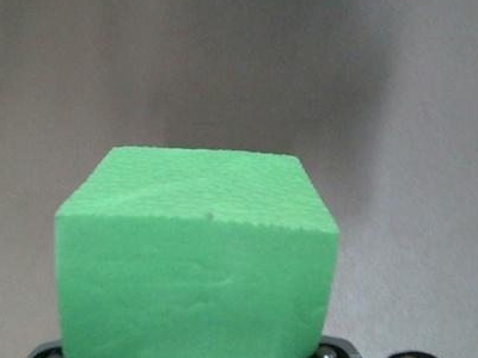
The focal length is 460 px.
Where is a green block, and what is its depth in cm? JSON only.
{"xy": [196, 253], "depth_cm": 9.5}
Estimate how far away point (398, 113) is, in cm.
22.0
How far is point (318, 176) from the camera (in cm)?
22.7
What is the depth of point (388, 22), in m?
0.219
